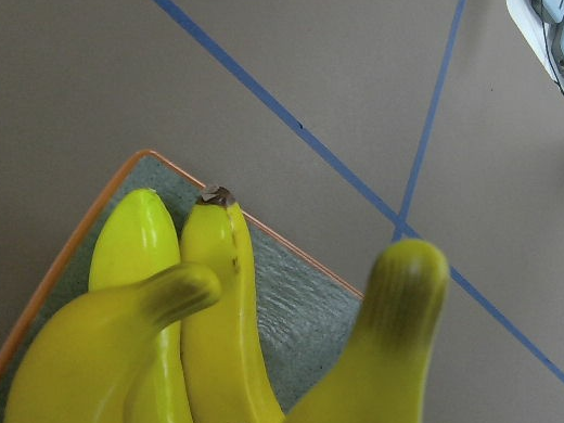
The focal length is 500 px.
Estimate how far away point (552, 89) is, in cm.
73.5
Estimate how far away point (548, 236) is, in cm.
64.3
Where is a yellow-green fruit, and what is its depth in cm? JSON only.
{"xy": [79, 367], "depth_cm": 15.9}
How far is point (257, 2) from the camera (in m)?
0.376
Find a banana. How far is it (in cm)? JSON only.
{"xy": [229, 388], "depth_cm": 22.5}
